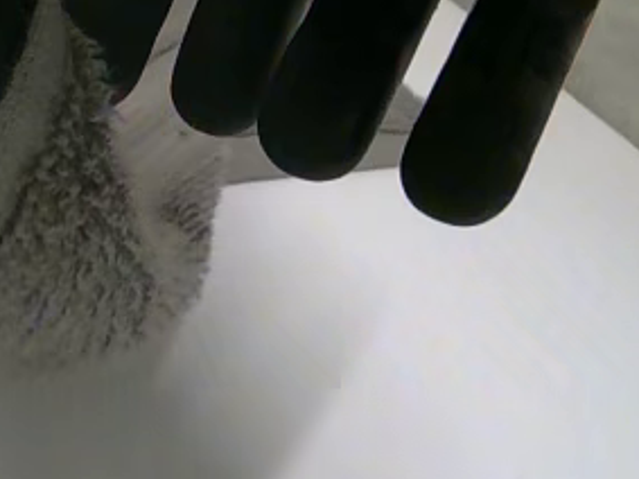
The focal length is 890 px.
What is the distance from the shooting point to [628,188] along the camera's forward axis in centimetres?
56.2

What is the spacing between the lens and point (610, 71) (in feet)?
2.110

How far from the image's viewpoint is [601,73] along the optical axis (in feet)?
2.119

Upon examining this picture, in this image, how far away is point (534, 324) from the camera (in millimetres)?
335

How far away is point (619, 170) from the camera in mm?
581

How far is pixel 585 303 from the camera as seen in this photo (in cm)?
37.9

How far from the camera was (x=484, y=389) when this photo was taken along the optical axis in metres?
0.287

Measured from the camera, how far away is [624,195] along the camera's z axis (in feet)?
1.780

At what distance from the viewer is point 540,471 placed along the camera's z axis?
276 mm
